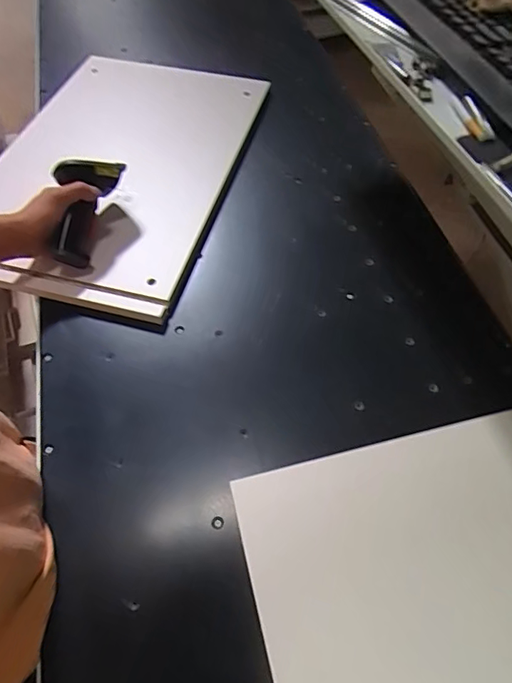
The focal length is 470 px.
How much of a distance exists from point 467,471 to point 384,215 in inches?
16.78

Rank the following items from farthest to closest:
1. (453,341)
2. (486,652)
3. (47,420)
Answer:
(453,341) > (47,420) > (486,652)

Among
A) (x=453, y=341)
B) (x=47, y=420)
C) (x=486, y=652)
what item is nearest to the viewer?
(x=486, y=652)

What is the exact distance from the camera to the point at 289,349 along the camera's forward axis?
24.48 inches

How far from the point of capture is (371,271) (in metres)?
0.689

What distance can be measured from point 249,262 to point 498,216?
0.540 metres

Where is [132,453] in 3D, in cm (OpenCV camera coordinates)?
(-14.1, 12.8, 53.5)

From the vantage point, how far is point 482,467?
51.1 cm

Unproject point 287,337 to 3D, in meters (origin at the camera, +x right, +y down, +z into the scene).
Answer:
(0.043, -0.005, 0.630)

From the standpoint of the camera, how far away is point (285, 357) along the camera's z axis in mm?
614

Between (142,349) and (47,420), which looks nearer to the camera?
(47,420)

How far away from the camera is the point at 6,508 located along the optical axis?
1.314 feet

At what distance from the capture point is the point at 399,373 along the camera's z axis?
0.598 meters

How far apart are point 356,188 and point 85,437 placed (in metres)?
0.588

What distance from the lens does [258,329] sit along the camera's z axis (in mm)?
636

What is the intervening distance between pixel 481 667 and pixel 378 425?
24.8 centimetres

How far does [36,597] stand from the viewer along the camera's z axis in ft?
1.408

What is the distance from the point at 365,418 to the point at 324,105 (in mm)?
687

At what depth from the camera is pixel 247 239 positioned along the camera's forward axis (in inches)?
29.80

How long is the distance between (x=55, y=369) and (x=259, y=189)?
458mm

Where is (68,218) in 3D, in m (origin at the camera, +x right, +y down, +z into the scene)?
(-0.257, -0.169, 0.643)

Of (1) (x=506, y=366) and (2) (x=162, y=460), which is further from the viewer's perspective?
(1) (x=506, y=366)

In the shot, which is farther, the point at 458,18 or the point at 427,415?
the point at 458,18
